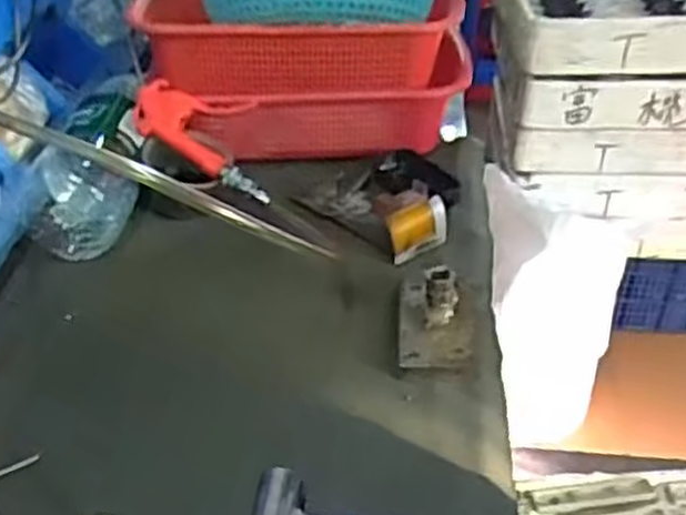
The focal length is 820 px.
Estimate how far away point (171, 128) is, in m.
0.830
